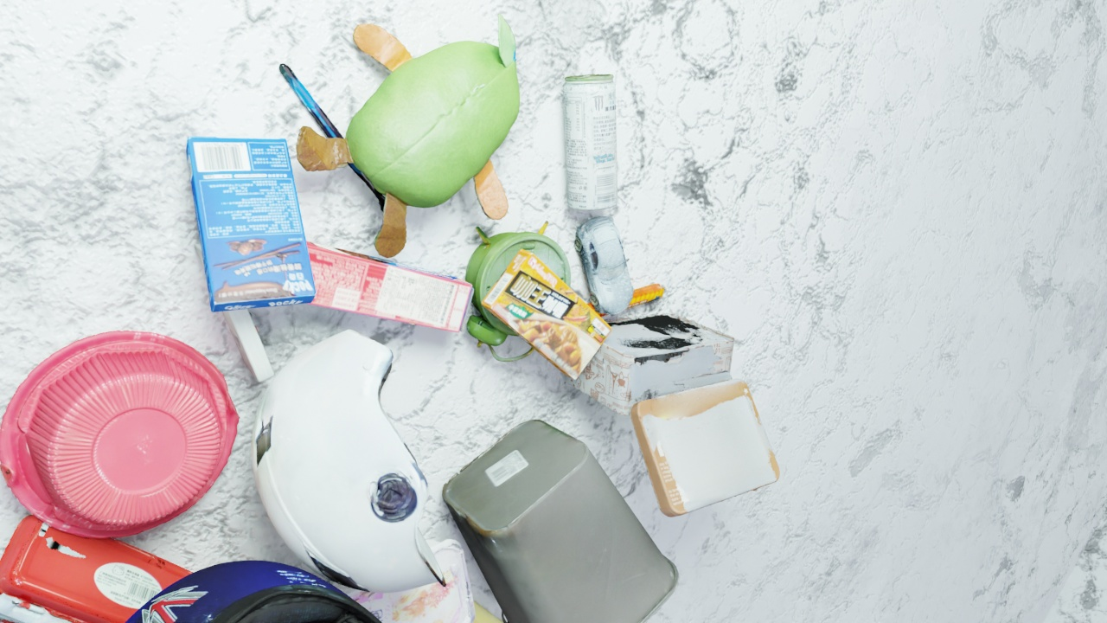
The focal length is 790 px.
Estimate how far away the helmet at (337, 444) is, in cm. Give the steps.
Edges: (330, 336), (399, 592)
Physical span parallel to the image plane ≈ 25.0 cm
Span in the image = √((399 - 330)² + (592 - 336)²) = 265 px
Distance from the camera = focal length × physical span / span in the image = 790 × 25.0 / 265 = 74.5 cm
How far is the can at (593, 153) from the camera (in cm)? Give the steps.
Edges: (588, 75), (591, 213)
Physical span parallel to the image plane ≈ 15.6 cm
Span in the image = √((591 - 588)² + (213 - 75)²) = 138 px
Distance from the camera = focal length × physical span / span in the image = 790 × 15.6 / 138 = 89.3 cm
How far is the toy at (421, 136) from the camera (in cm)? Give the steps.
Edges: (383, 29), (383, 257)
Physical span parallel to the image plane ≈ 22.2 cm
Span in the image = 257 - 29 = 228 px
Distance from the camera = focal length × physical span / span in the image = 790 × 22.2 / 228 = 76.9 cm
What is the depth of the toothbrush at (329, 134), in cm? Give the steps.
Edges: (279, 64), (385, 203)
Physical span parallel to the image plane ≈ 16.9 cm
Span in the image = √((385 - 279)² + (203 - 64)²) = 175 px
Distance from the camera = focal length × physical span / span in the image = 790 × 16.9 / 175 = 76.3 cm
